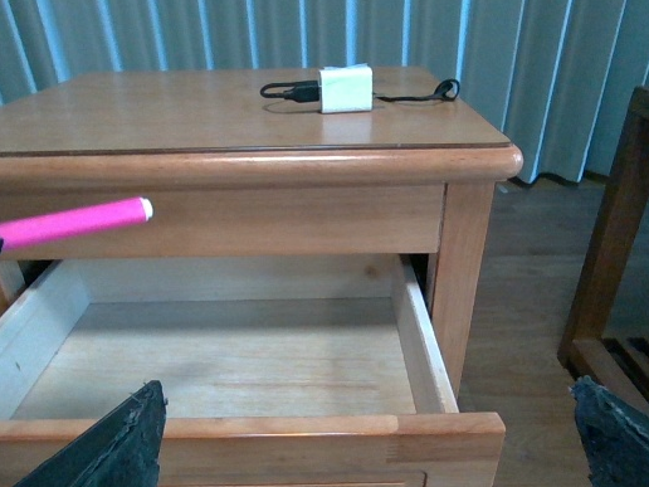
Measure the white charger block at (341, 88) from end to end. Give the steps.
True span ≈ 4.5 cm
Endpoints: (321, 89), (371, 87)
Apparent span = sqrt((371 - 321)^2 + (89 - 87)^2) = 50 px
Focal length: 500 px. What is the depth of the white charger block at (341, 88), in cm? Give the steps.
Distance from the camera = focal length * true span / apparent span = 500 * 4.5 / 50 = 45.0 cm
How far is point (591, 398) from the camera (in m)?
0.10
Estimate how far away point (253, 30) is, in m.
1.36
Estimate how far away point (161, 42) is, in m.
1.37
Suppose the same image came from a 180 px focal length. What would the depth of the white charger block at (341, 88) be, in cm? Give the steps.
Distance from the camera = focal length * true span / apparent span = 180 * 4.5 / 50 = 16.2 cm
